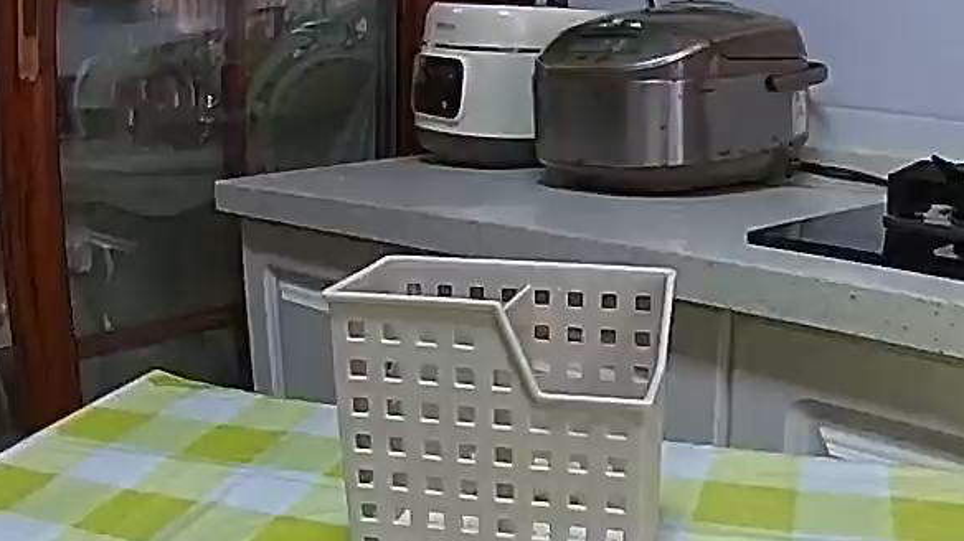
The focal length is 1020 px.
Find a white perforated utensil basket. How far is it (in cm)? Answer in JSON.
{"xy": [500, 395], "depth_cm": 44.0}
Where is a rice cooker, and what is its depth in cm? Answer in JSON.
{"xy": [472, 75], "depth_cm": 129.1}
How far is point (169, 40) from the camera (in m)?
1.306
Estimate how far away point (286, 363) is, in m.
1.282
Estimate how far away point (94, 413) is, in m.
0.685
